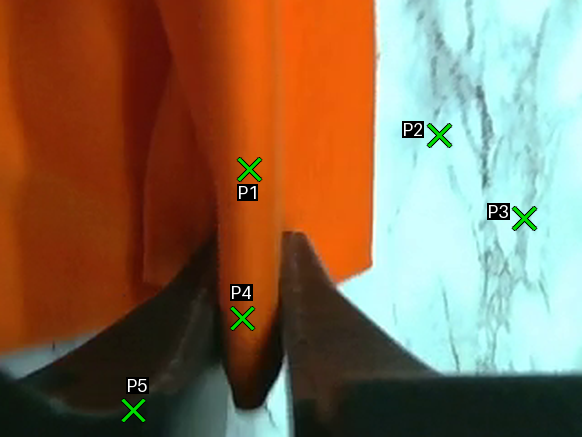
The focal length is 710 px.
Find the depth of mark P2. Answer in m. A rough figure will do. 0.20 meters
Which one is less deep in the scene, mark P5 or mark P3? mark P5
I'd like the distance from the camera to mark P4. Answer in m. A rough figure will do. 0.11 meters
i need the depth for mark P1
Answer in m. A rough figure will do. 0.12 meters
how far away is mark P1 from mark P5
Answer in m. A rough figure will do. 0.06 meters
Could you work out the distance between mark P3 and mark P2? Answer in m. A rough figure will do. 0.05 meters
